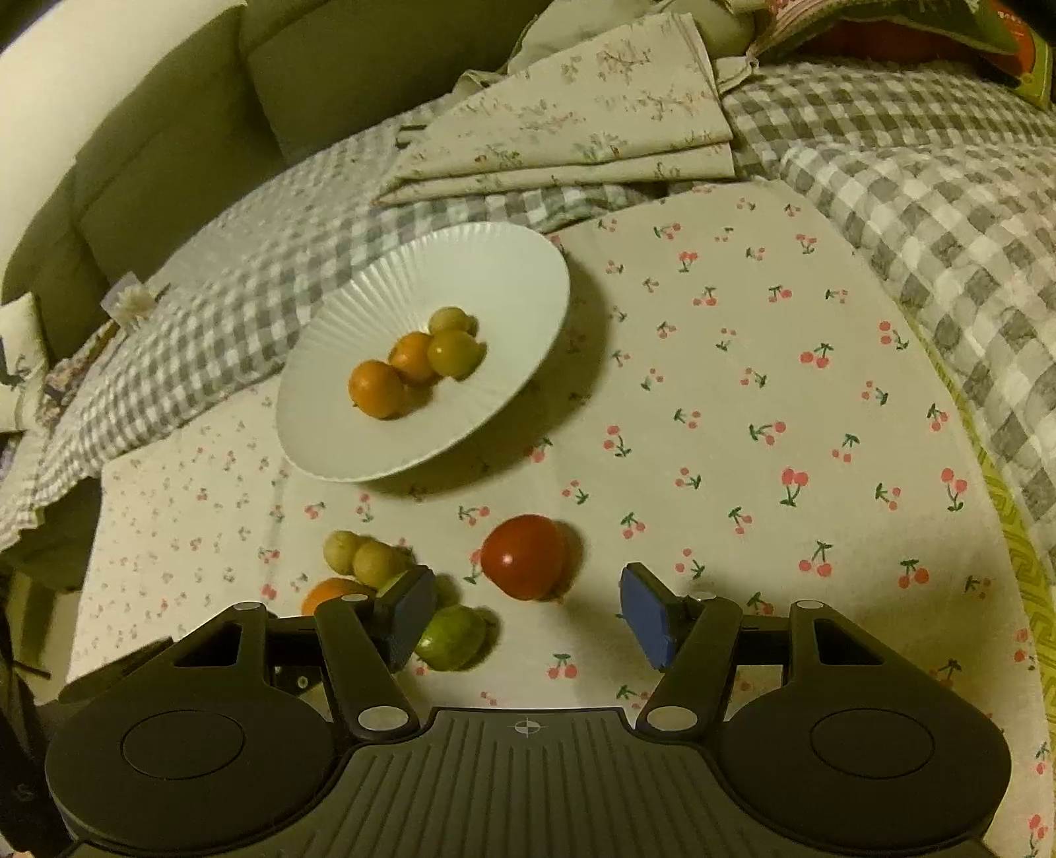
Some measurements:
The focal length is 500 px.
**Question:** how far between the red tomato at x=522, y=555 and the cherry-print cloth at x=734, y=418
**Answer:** around 118 mm

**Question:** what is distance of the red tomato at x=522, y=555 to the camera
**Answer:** around 204 mm

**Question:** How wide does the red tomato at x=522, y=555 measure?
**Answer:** around 35 mm

